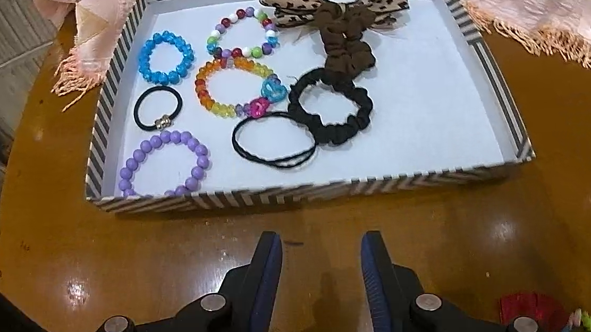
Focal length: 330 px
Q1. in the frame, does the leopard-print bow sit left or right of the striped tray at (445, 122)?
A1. left

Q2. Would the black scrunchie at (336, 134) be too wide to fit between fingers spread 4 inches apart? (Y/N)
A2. N

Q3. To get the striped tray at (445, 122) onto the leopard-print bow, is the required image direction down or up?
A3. up

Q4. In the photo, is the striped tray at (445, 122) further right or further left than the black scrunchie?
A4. right

